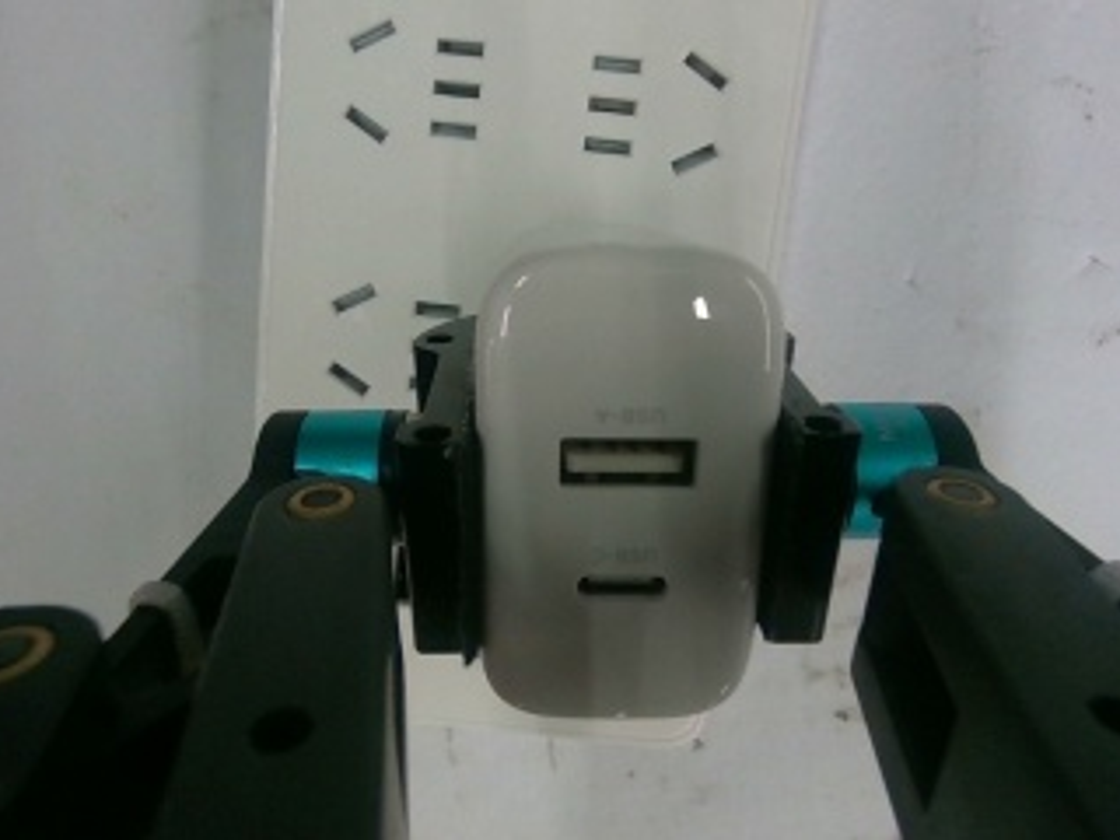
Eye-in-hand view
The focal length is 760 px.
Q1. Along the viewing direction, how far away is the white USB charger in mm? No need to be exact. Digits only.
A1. 87

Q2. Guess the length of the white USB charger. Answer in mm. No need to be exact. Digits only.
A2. 59

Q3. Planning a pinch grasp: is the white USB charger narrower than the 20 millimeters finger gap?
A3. no

